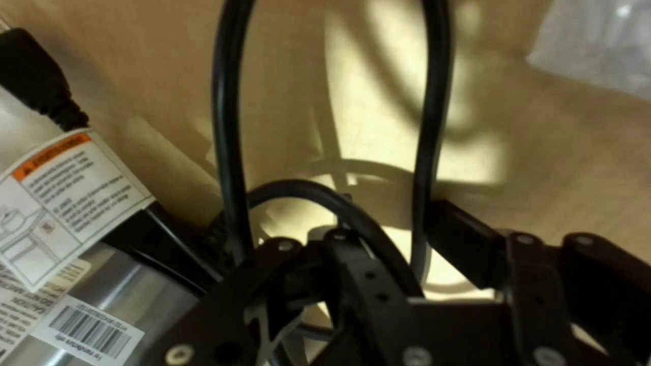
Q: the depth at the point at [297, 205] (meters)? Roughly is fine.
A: 0.20 m
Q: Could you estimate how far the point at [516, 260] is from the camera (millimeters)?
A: 105 mm
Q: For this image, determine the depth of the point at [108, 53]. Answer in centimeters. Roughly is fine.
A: 18 cm
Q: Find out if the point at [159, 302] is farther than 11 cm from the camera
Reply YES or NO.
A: YES
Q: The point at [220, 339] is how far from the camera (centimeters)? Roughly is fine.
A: 8 cm
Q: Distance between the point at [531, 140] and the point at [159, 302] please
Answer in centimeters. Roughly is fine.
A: 19 cm
